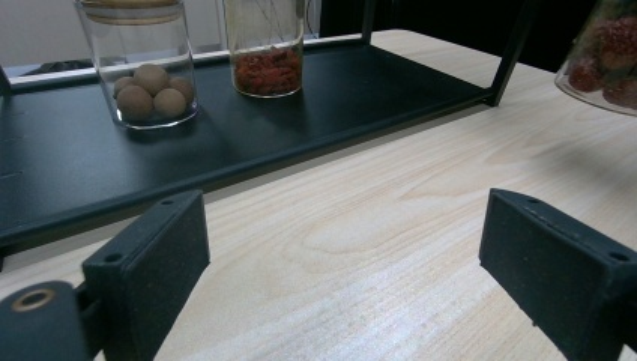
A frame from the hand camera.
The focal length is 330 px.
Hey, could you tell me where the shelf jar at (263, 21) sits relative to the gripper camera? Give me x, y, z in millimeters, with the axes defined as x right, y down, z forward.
(-42, -123, 250)

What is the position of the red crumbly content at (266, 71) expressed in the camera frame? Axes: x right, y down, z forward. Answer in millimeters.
(-43, -92, 274)

